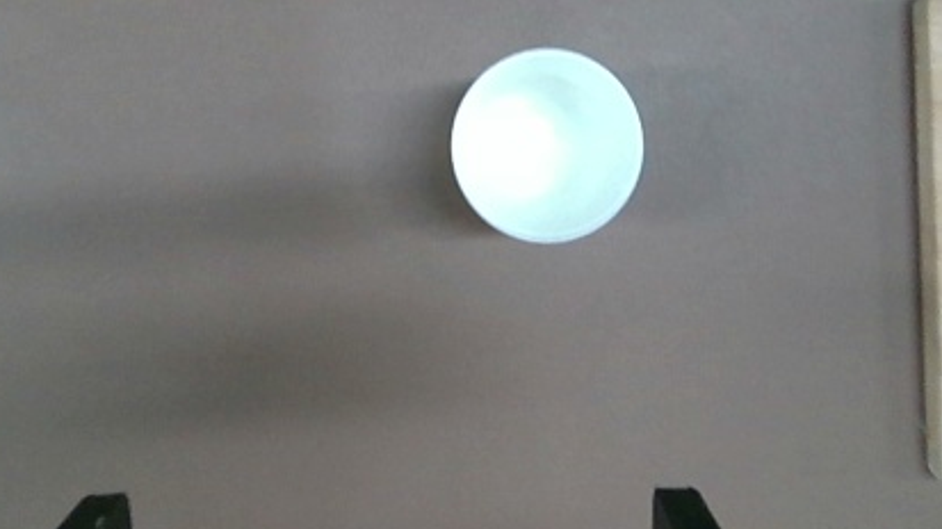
Suppose a grasp at the current spot misses the white cup. Seen from the camera, which side of the white cup did the empty grasp land on, right or left? Format: JSON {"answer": "left"}
If the white cup were reflected across the gripper in the camera view, which side of the gripper would it end up on, left or right? Format: JSON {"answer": "left"}
